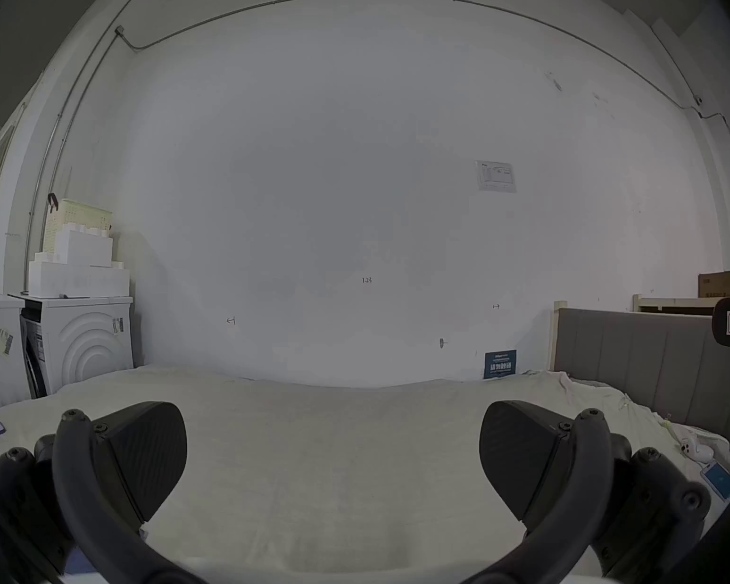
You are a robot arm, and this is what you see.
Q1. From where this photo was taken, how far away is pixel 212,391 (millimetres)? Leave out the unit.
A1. 877

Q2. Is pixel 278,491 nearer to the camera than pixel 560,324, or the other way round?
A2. pixel 278,491

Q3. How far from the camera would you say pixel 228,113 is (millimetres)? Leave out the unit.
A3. 1155

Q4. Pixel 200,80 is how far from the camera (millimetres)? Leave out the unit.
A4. 1146

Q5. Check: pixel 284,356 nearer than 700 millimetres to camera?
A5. nope

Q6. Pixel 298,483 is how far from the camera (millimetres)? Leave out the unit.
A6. 458

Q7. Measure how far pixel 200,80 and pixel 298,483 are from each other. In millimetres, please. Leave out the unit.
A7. 2135

